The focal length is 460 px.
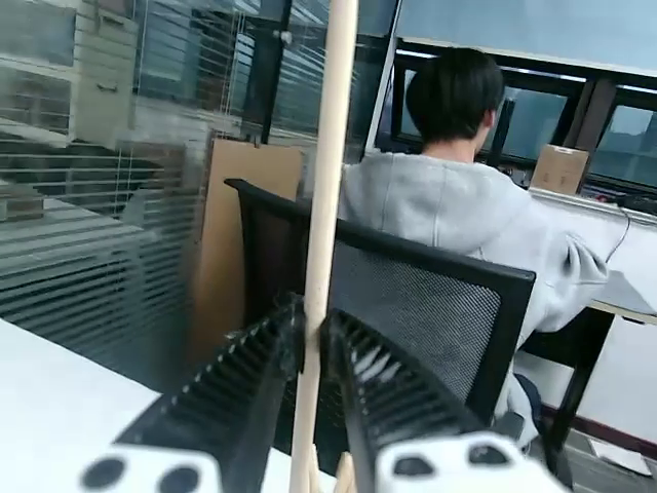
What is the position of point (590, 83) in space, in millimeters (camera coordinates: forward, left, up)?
(1992, -1085, 700)

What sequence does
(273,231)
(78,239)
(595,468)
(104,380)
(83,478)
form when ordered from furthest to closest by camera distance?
1. (595,468)
2. (78,239)
3. (273,231)
4. (104,380)
5. (83,478)

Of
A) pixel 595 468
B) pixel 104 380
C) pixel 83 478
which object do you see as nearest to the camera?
pixel 83 478

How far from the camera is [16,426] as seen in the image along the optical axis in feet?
1.42

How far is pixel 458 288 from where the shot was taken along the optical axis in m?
0.59

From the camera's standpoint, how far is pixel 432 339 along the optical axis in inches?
25.38

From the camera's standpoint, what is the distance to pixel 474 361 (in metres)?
0.62

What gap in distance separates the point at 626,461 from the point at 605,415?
0.635 feet

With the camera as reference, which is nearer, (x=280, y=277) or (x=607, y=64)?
(x=280, y=277)

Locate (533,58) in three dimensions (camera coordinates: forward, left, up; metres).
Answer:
(2.001, -0.842, 0.813)

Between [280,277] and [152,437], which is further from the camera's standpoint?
[280,277]

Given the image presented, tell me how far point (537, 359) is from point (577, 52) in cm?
131.5

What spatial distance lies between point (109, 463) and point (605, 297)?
1.74 metres

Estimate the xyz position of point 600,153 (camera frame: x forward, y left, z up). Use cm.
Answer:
(206.8, -116.7, 41.6)

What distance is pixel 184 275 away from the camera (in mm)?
1282

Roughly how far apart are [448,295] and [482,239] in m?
0.22

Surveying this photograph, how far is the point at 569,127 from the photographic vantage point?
6.820 ft

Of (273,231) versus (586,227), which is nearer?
(273,231)

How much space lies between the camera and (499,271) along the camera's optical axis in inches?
22.29

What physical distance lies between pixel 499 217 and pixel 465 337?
0.864 feet

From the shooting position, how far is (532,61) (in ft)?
6.61

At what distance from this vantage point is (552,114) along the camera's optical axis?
2.10 metres

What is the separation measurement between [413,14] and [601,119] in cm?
95.8
